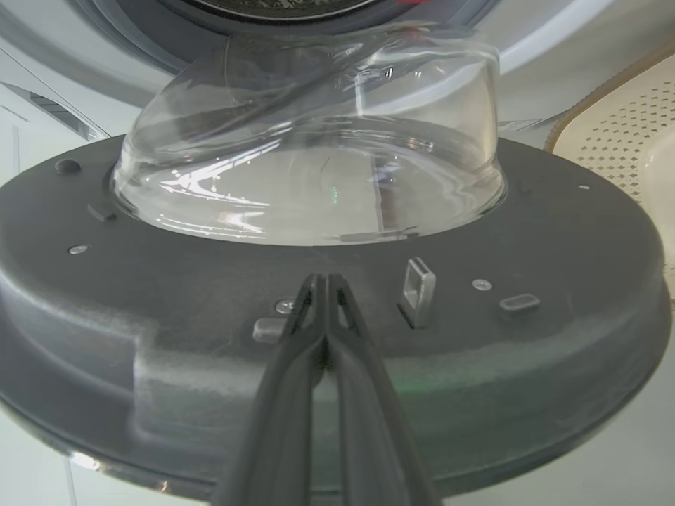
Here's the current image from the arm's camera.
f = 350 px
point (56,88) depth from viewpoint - 27.9 cm
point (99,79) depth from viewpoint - 27.6 cm
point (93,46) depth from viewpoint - 24.3 cm
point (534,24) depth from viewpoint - 29.9 cm
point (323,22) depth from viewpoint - 36.7 cm
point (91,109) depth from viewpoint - 31.3 cm
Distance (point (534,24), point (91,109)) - 39.5 cm
